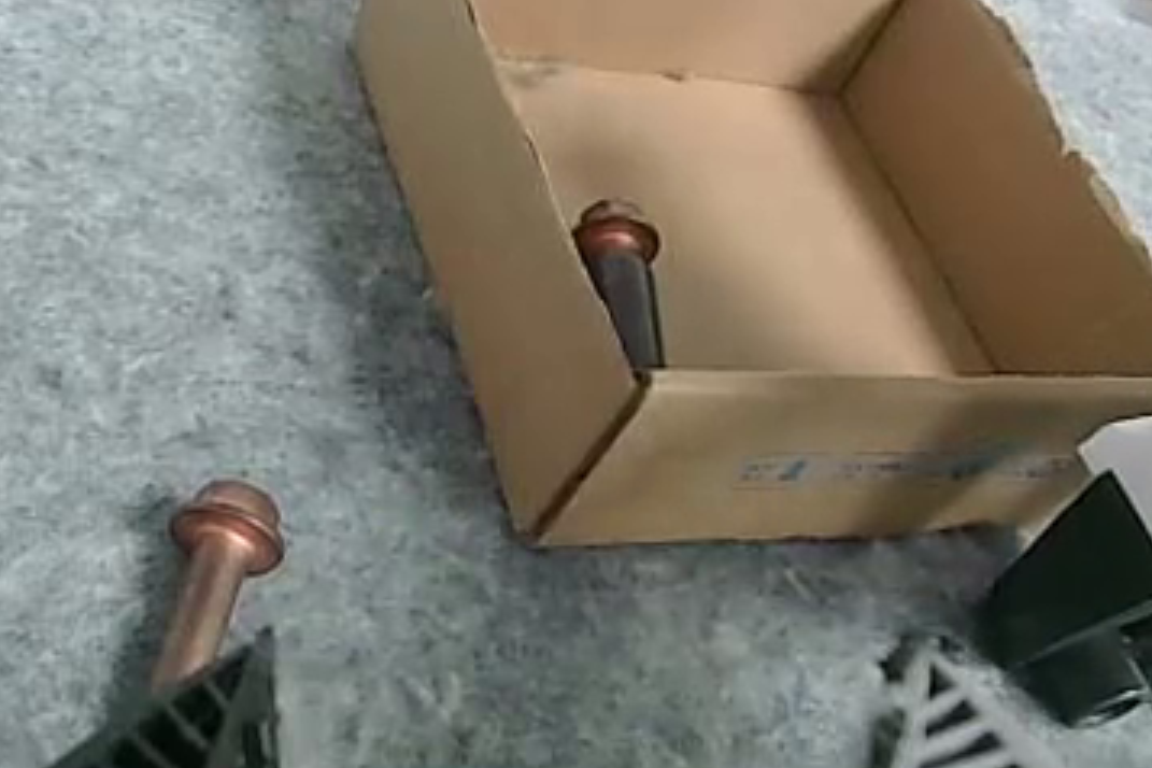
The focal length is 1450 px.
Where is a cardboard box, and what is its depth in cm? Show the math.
Position in the image: (911, 295)
Opposite edges: (409, 207), (1100, 186)
Span in pixels = sqrt((1100 - 409)^2 + (207 - 186)^2) = 691 px
Actual span: about 16.3 cm
Distance = focal length * actual span / span in pixels = 1450 * 16.3 / 691 = 34.2 cm
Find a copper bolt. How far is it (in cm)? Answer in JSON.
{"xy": [230, 537], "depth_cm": 25.0}
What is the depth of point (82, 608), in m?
0.246
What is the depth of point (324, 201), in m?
0.326
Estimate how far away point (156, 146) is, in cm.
31.9
